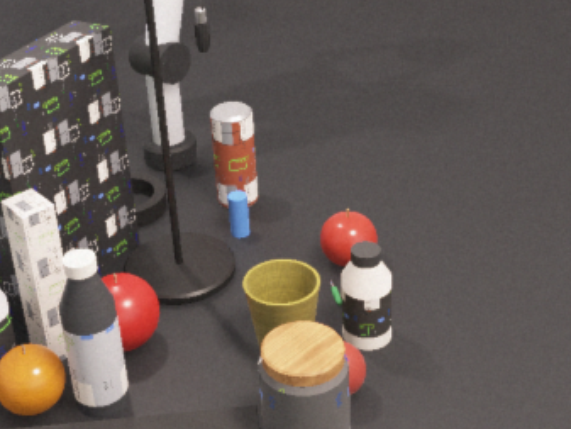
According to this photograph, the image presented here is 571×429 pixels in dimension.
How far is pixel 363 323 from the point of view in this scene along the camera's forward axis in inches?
39.59

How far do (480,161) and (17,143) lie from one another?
65.1cm

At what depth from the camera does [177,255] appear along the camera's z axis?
113.3cm

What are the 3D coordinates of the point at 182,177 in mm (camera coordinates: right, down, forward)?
(-144, -52, 1340)

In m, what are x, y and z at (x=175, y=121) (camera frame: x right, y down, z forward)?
(-0.153, -0.129, 1.332)

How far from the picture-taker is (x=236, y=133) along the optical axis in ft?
3.930

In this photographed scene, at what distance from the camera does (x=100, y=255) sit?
1142 millimetres

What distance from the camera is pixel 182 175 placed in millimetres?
1344

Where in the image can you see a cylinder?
(238, 214)

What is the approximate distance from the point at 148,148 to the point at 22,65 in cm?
38.7

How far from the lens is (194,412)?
91.9 centimetres

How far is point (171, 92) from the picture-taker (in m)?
1.308

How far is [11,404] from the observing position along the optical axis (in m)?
0.930
